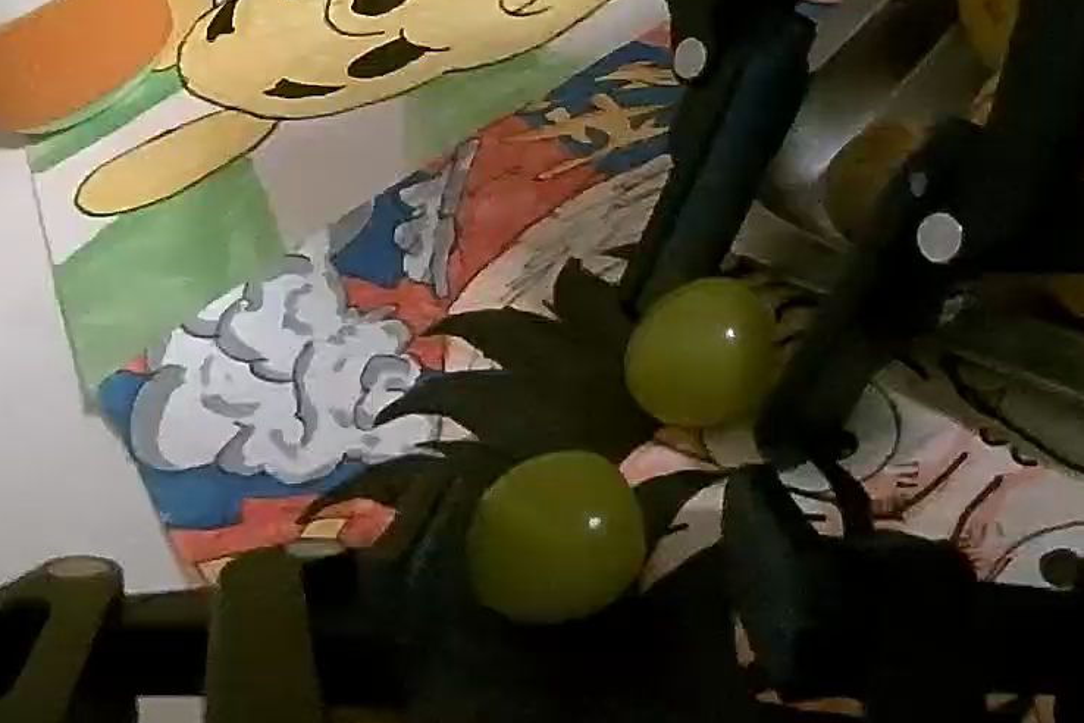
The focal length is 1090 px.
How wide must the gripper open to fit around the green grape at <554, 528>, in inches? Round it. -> Roughly 1 in.
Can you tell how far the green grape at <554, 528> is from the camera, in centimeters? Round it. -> Close to 15 cm.
